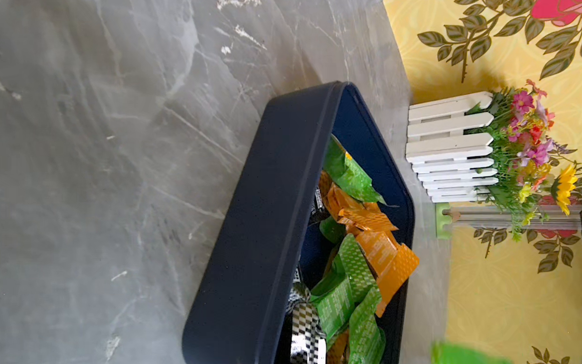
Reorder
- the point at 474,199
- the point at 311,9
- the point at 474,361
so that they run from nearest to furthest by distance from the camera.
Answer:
the point at 474,361 → the point at 311,9 → the point at 474,199

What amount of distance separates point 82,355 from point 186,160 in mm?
95

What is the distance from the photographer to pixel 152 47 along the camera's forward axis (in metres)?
0.168

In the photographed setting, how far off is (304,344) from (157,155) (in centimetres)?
13.0

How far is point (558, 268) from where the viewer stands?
70.2 cm

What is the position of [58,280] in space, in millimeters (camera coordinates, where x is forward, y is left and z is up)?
(127, 91, -37)

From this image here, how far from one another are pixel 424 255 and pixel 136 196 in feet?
1.797

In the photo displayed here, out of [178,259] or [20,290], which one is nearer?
[20,290]

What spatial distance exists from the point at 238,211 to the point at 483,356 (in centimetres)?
16.0

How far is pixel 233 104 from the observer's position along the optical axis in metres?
0.209

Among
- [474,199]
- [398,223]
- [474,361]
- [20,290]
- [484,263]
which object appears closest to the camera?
[20,290]

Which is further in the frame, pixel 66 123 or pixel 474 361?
pixel 474 361

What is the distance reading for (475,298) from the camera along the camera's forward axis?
758 millimetres

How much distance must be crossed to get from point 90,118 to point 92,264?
0.191 ft

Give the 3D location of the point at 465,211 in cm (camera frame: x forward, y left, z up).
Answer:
(84.9, -48.3, -7.9)

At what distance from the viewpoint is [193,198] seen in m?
0.180

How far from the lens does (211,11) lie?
7.90 inches

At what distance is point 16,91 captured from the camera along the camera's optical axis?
124 millimetres

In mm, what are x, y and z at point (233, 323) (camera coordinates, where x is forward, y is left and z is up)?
(154, 28, -66)

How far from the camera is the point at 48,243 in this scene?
0.126 meters

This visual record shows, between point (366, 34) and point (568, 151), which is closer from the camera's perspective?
point (366, 34)

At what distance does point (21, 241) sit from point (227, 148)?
0.359 ft

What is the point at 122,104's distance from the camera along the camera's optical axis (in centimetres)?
15.4
